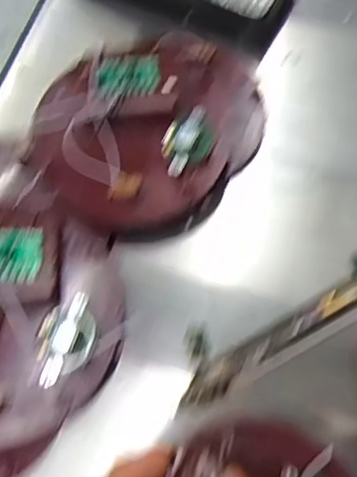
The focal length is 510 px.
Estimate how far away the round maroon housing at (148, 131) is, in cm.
31.2
